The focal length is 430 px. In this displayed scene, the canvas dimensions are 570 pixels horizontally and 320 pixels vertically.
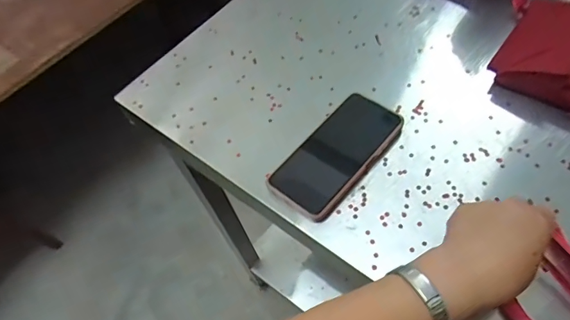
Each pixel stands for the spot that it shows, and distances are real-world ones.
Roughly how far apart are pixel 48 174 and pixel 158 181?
32.1 centimetres

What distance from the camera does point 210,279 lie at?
3.959ft

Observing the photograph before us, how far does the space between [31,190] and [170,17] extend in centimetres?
69.1

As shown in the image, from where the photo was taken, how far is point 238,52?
23.65 inches

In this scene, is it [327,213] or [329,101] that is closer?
[327,213]

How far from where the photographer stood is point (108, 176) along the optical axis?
1438 millimetres

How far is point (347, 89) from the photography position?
0.540 m

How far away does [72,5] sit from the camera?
1.178 m

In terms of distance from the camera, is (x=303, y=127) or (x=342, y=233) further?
(x=303, y=127)

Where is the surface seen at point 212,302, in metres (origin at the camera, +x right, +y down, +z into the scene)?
(-0.202, 0.405, 1.192)

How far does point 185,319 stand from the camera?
1196 mm

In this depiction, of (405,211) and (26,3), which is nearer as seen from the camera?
(405,211)

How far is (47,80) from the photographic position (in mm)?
1309

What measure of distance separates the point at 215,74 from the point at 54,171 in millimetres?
1017

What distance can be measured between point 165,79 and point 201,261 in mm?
744

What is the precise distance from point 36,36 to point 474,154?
109.0 centimetres

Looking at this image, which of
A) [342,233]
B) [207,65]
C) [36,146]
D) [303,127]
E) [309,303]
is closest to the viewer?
[342,233]

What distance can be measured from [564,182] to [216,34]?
0.479m

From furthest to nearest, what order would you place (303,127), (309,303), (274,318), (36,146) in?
(36,146) > (274,318) > (309,303) > (303,127)

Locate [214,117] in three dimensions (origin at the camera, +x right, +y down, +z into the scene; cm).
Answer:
(-8.6, -5.1, 54.5)

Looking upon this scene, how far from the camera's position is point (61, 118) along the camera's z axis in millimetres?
1350

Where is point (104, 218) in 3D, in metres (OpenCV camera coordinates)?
(-0.599, 0.199, 1.457)

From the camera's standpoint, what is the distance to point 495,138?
47.1 centimetres
